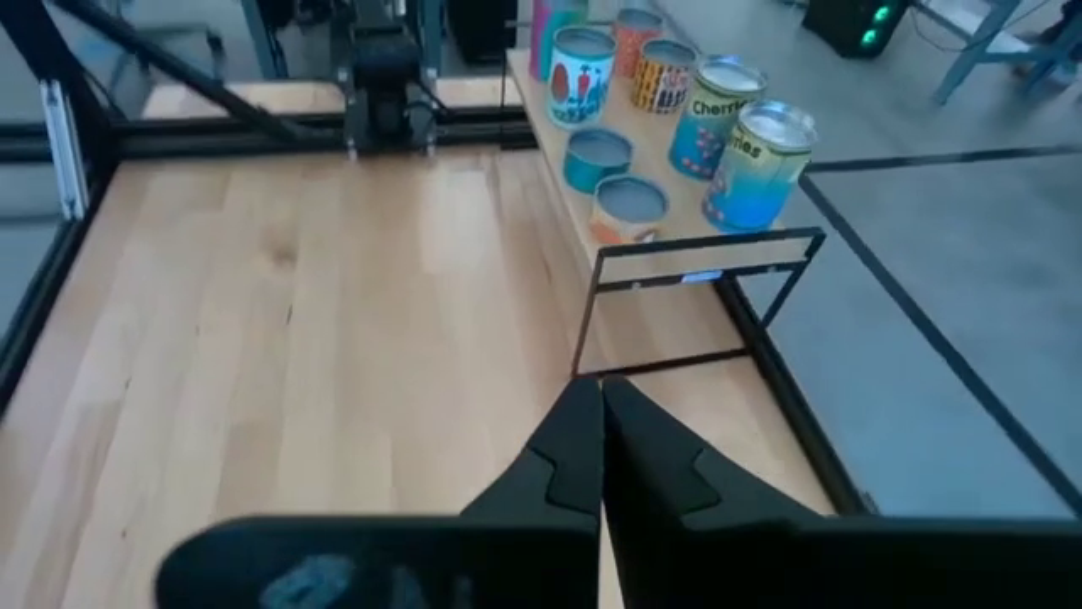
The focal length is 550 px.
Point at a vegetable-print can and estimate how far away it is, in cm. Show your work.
Position in the image: (584, 49)
Edges: (551, 73), (609, 82)
Size in the image = √((609 − 551)² + (82 − 73)²) = 59 px
Actual size ≈ 6.0 cm
Distance = focal length × actual size ÷ size in the image = 550 × 6.0 ÷ 59 = 55.9 cm
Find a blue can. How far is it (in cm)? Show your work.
Position in the image: (599, 149)
Edges: (565, 153), (627, 169)
Size in the image = √((627 − 565)² + (169 − 153)²) = 64 px
Actual size ≈ 5.9 cm
Distance = focal length × actual size ÷ size in the image = 550 × 5.9 ÷ 64 = 50.7 cm
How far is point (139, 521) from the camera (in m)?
0.429
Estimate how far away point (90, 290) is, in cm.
57.1
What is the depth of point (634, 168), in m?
0.548
